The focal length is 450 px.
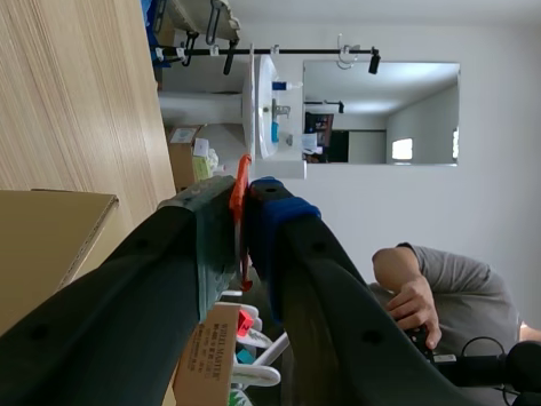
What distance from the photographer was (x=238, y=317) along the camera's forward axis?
2.474 ft

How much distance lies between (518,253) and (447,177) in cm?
60.3

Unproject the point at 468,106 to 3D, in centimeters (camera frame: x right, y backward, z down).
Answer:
(113.7, -249.4, -55.2)

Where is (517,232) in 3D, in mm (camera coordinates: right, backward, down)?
(1433, -2538, 173)

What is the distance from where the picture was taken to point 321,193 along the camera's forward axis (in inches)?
104.10

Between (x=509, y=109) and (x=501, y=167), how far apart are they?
33.6cm

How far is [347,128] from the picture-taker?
2819 mm

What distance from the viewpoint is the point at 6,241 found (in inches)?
6.86

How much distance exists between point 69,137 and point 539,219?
2.76m

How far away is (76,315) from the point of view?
69mm

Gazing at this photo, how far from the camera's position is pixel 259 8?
2325 mm

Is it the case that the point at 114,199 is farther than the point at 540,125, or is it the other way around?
the point at 540,125

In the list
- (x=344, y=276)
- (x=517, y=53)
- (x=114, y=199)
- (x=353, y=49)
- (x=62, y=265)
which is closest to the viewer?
(x=344, y=276)

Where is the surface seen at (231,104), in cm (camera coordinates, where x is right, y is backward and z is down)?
(-20.9, -240.0, -53.2)

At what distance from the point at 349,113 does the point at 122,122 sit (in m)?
2.50

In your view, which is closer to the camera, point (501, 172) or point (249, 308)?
point (249, 308)

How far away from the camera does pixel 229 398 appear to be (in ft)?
2.14

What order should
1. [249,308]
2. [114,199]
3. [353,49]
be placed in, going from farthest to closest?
[353,49] → [249,308] → [114,199]

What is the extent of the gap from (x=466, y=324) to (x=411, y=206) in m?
1.64

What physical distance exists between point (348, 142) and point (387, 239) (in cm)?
65.8

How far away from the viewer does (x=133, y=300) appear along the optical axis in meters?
0.08

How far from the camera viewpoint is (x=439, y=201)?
257.9cm

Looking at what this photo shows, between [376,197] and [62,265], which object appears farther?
[376,197]
